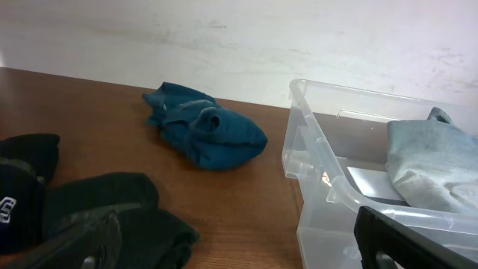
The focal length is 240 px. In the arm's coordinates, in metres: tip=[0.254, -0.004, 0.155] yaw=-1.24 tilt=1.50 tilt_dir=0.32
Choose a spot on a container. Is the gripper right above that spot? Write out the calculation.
Container: pixel (339, 116)
Going straight down, the gripper lands: below the image
Gap right in the image ~ 0.187 m
Gap up in the image ~ 0.311 m
Image right, in the arm's axes = (cos(yaw), sin(yaw)) = (cos(-1.24), sin(-1.24)) = (0.325, -0.946)
Image up, in the arm's axes = (-sin(yaw), cos(yaw)) = (0.946, 0.325)
Move = gap right * image right + gap up * image up = 0.187 * (0.325, -0.946) + 0.311 * (0.946, 0.325) = (0.355, -0.076) m
Target = tip + move = (0.254, -0.004) + (0.355, -0.076) = (0.609, -0.080) m
Distance to move = sqrt(0.355**2 + (-0.076)**2) = 0.363 m
Lined up (within 0.02 m)? 0.363 >= 0.02, so no
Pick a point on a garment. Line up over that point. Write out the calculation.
Garment: pixel (219, 138)
Going straight down, the gripper lands: below the image
Gap right in the image ~ -0.012 m
Gap up in the image ~ 0.243 m
Image right, in the arm's axes = (cos(yaw), sin(yaw)) = (cos(-1.24), sin(-1.24)) = (0.325, -0.946)
Image up, in the arm's axes = (-sin(yaw), cos(yaw)) = (0.946, 0.325)
Move = gap right * image right + gap up * image up = -0.012 * (0.325, -0.946) + 0.243 * (0.946, 0.325) = (0.226, 0.090) m
Target = tip + move = (0.254, -0.004) + (0.226, 0.090) = (0.480, 0.086) m
Distance to move = sqrt(0.226**2 + 0.090**2) = 0.243 m
Already lined up (within 0.02 m)? 0.243 >= 0.02, so no
